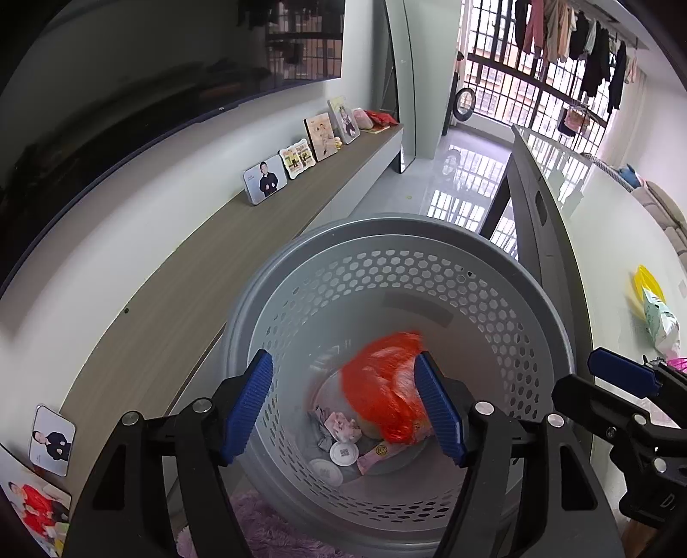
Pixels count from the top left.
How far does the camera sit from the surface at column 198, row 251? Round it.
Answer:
25 in
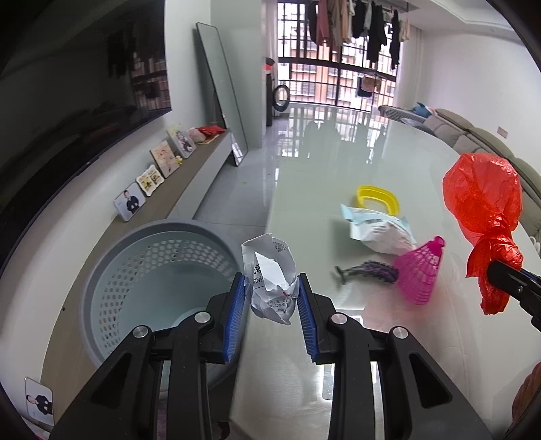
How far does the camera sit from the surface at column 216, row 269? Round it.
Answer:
13 in
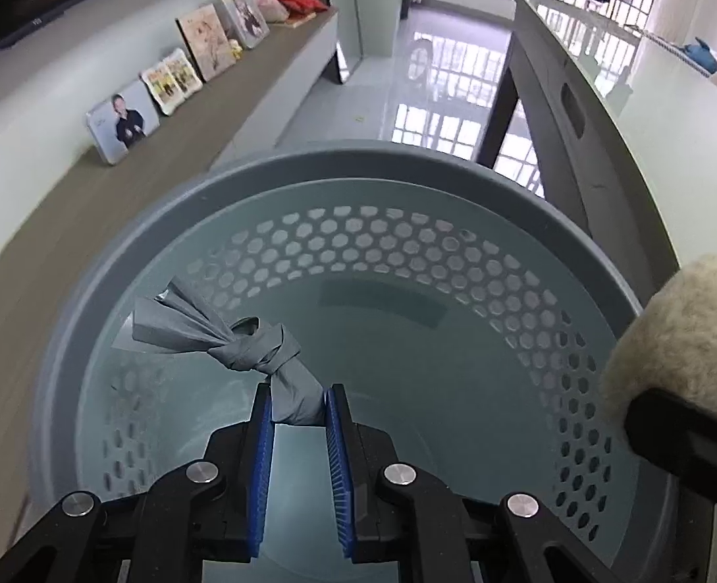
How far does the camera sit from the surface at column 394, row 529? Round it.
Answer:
3 in
